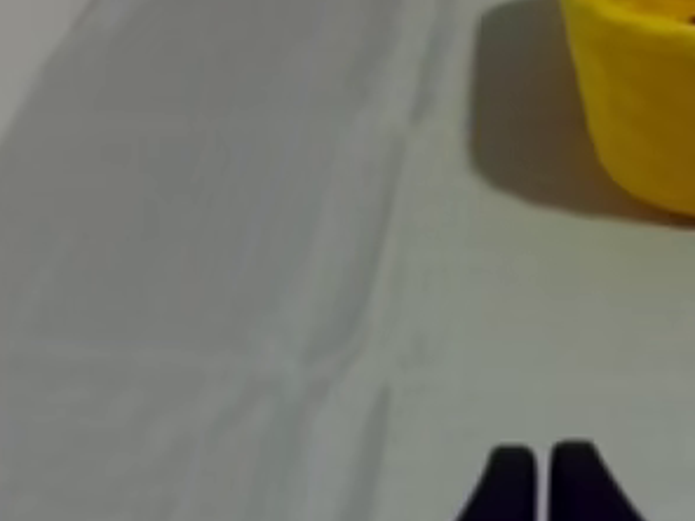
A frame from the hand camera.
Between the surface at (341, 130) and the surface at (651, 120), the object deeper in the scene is the surface at (341, 130).
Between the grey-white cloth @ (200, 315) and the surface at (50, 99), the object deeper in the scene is the surface at (50, 99).
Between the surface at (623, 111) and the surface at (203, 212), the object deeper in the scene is the surface at (203, 212).
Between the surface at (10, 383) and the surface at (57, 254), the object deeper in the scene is the surface at (57, 254).
